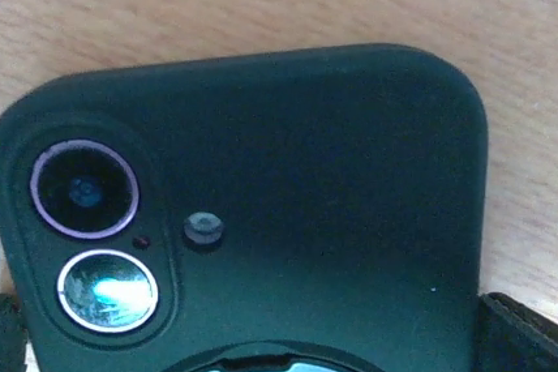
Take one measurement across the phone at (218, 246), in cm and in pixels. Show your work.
Real size ≈ 7.7 cm
Edge pixels: (4, 246), (479, 246)
Apparent size = 479 - 4 = 475 px
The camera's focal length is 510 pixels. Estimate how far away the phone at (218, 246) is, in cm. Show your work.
Depth = focal length · real size / apparent size = 510 · 7.7 / 475 = 8.3 cm
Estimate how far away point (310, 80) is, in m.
0.073
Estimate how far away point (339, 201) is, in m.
0.078
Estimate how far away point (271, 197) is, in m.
0.077
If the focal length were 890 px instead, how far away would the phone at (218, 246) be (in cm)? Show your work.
Depth = focal length · real size / apparent size = 890 · 7.7 / 475 = 14.4 cm
